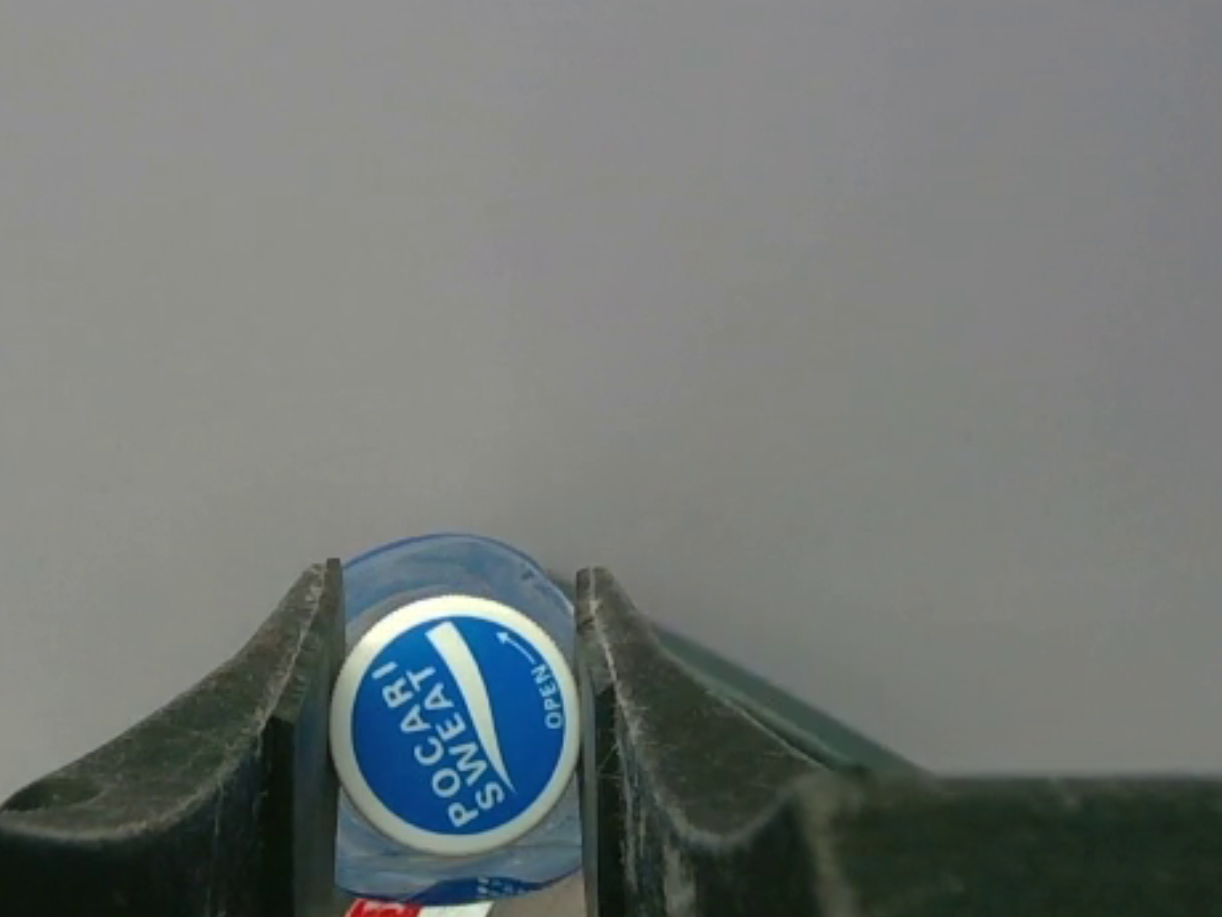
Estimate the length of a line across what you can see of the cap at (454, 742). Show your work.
True span ≈ 2.9 cm
Endpoints: (454, 596), (454, 854)
Span in pixels = 854 - 596 = 258 px
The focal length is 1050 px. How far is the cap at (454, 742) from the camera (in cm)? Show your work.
Depth = focal length × true span / span in pixels = 1050 × 2.9 / 258 = 11.8 cm
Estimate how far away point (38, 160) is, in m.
0.360
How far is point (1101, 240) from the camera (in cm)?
37.8
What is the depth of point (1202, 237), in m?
0.377
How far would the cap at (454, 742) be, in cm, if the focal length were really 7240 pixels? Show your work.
Depth = focal length × true span / span in pixels = 7240 × 2.9 / 258 = 81.4 cm
